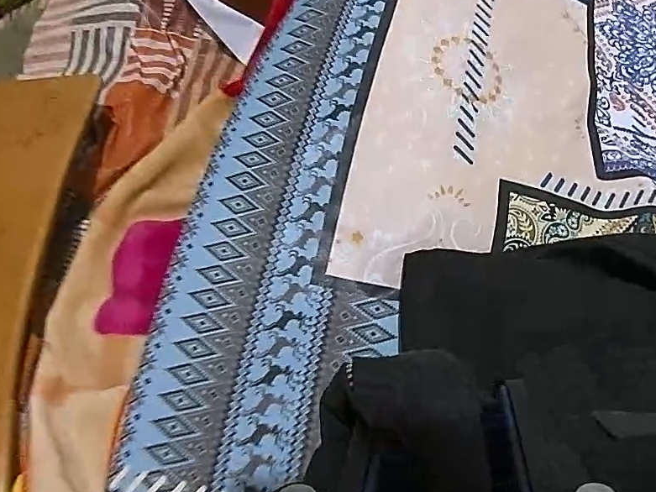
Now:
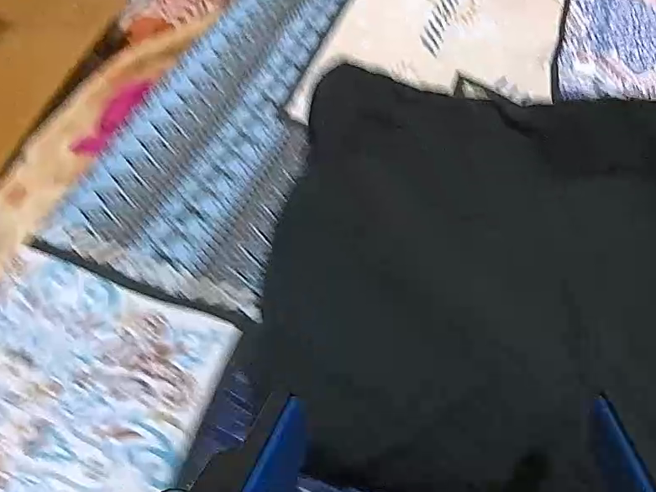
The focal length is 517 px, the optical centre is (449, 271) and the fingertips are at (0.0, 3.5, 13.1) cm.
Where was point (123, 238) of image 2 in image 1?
[206, 478]
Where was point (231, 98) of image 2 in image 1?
[261, 267]
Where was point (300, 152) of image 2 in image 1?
[351, 320]
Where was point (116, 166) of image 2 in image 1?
[162, 382]
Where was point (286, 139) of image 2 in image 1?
[332, 306]
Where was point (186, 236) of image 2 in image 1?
[267, 460]
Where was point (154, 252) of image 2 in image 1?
[242, 487]
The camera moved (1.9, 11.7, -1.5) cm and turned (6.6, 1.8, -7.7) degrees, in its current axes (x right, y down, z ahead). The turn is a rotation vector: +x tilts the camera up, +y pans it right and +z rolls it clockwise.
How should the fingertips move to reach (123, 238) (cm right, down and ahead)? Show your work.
In image 1: (206, 478)
Lens distortion: too large to triangulate
Depth by eye ~ 20.6 cm
Right of the camera ~ -15.2 cm
Down from the camera ~ -1.6 cm
From the fingertips = (right, down, depth) - fingertips = (-15.2, -1.6, 20.6) - (0.0, 3.5, 13.1) = (-15.2, -5.1, 7.5) cm
Between the fingers? no
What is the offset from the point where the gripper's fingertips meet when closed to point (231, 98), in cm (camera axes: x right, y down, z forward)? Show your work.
In image 1: (261, 267)
Lens distortion: too large to triangulate
Depth by eye ~ 27.8 cm
Right of the camera ~ -13.1 cm
Down from the camera ~ -10.4 cm
From the fingertips = (right, down, depth) - fingertips = (-13.1, -10.4, 27.8) - (0.0, 3.5, 13.1) = (-13.1, -13.9, 14.7) cm
Between the fingers? no
